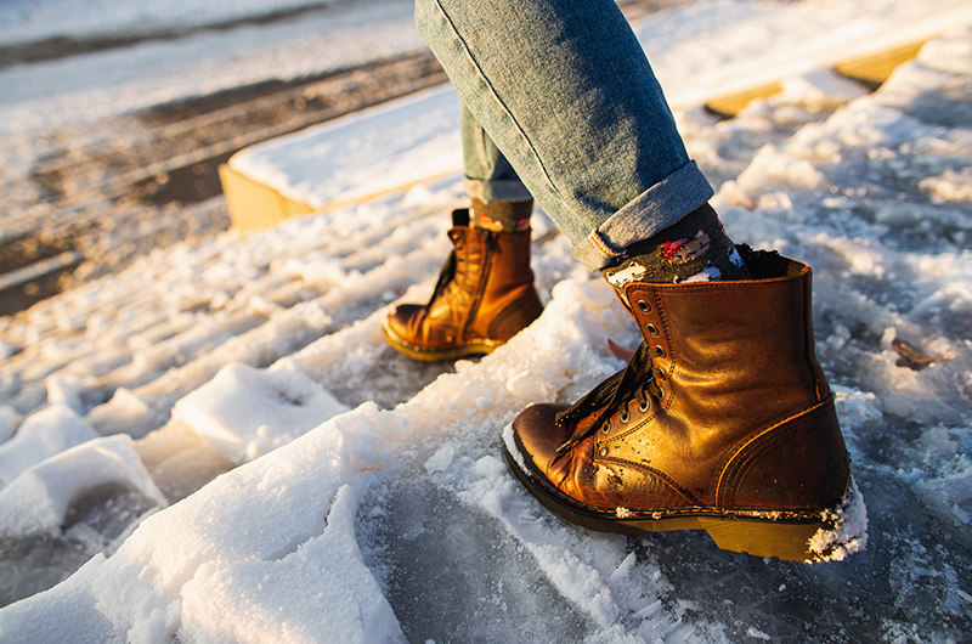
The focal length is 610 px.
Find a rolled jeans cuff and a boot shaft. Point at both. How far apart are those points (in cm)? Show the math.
Rolled jeans cuff: pixel (645, 216), depth ≈ 42.1 cm
Boot shaft: pixel (736, 391), depth ≈ 44.7 cm
Offset in the image plane ≈ 14.5 cm
Depth offset = 44.7 - 42.1 = 2.6 cm
Straight-line distance = sqrt(offset in the image plane^2 + depth offset^2) = sqrt(14.5^2 + 2.6^2) = 14.7 cm
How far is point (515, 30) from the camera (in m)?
0.414
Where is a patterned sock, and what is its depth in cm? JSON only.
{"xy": [682, 254], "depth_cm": 44.0}
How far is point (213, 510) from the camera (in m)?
0.485
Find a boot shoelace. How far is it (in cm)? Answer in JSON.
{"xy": [616, 394], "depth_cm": 52.7}
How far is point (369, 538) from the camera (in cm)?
51.8
